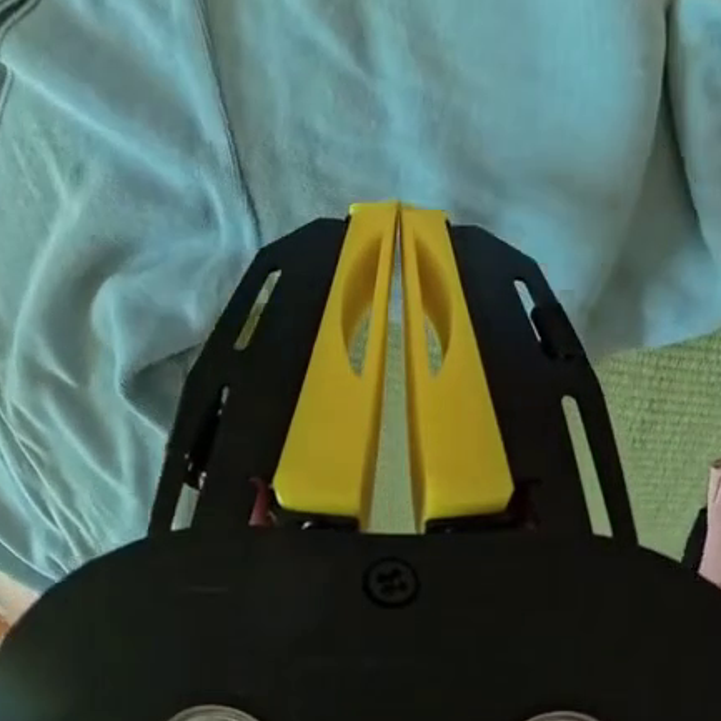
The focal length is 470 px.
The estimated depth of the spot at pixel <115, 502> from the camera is 37.1 centimetres.
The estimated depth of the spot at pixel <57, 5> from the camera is 18.2 centimetres.
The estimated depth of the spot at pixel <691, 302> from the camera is 18.8 centimetres.
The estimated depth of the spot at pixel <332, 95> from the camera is 18.6 centimetres.
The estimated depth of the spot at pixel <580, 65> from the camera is 15.0 centimetres.
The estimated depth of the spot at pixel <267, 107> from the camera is 19.1 centimetres.
